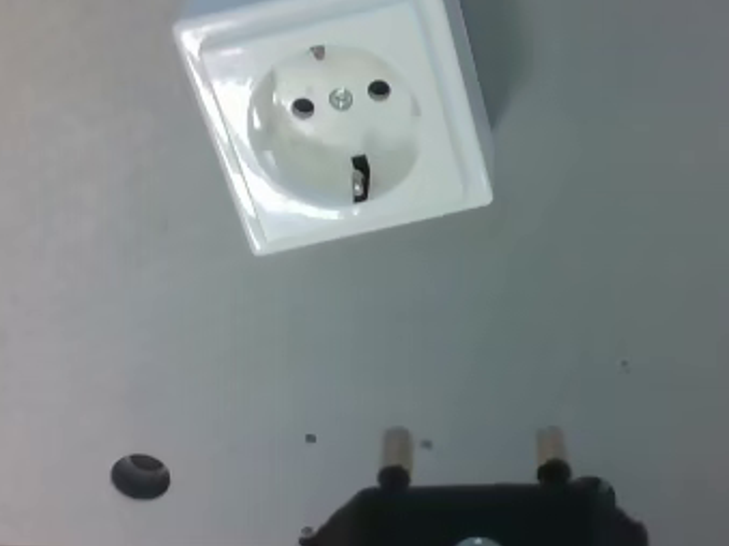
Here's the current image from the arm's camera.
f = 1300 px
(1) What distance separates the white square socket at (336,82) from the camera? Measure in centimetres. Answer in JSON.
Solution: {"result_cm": 31.3}
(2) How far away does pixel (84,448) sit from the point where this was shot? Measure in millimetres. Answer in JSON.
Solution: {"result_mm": 409}
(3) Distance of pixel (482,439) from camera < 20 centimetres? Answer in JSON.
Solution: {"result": false}
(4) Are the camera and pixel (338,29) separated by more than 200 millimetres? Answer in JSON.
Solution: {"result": true}
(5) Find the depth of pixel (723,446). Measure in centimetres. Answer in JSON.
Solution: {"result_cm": 39.8}
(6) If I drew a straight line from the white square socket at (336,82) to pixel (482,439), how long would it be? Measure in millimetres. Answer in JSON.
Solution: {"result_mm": 137}
